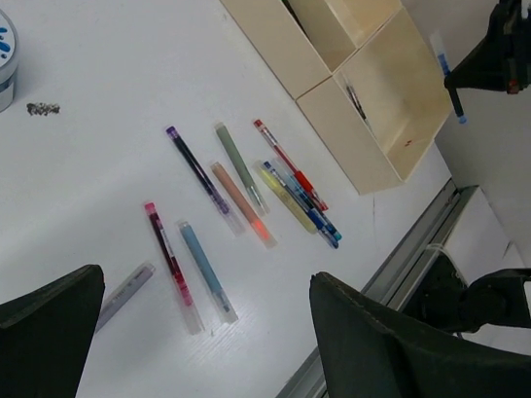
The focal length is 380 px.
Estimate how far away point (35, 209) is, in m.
0.34
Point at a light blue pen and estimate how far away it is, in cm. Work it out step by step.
Pixel: (218, 294)
Edge pixels: (181, 221), (232, 321)
Apparent span = √((232 − 181)² + (321 − 221)²) = 112 px
Actual span ≈ 12.2 cm
Depth = focal length × actual span ÷ apparent span = 380 × 12.2 ÷ 112 = 41.4 cm
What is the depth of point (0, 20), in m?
0.28
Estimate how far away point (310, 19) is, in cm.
49.4
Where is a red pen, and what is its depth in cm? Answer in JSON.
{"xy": [299, 174], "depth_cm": 48.8}
